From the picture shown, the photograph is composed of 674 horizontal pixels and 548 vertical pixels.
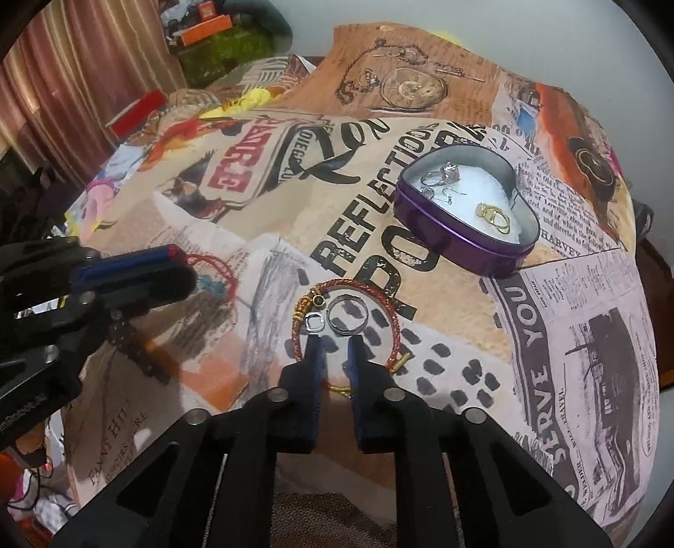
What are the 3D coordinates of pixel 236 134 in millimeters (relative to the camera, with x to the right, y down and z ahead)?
(-108, -153, 246)

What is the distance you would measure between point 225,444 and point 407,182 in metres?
0.157

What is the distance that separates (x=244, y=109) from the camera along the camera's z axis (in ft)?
1.416

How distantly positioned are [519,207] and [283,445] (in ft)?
0.630

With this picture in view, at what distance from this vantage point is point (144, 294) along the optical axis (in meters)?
0.080

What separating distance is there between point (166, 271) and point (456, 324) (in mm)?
144

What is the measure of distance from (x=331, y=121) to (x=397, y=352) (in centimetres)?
37.2

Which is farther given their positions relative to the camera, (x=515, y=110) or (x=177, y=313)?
(x=515, y=110)

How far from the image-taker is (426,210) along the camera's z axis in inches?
5.83

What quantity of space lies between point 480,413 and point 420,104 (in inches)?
18.42

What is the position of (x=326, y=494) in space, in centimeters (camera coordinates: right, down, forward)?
(-0.4, 8.9, 8.0)

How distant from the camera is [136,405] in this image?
0.318ft

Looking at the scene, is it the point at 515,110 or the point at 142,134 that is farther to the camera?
the point at 142,134

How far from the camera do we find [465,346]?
4.99 inches

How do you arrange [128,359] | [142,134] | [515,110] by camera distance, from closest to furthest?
[128,359]
[515,110]
[142,134]

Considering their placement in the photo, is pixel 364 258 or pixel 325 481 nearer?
pixel 325 481

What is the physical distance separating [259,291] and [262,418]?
0.082m

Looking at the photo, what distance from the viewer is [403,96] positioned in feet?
1.287

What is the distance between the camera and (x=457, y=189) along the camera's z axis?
0.532 ft

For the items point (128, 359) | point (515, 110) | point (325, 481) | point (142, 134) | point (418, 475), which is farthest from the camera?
point (142, 134)

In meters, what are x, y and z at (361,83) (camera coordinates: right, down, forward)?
(0.048, -0.357, 0.401)

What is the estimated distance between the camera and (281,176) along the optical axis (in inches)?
8.94

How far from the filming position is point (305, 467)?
0.286 feet
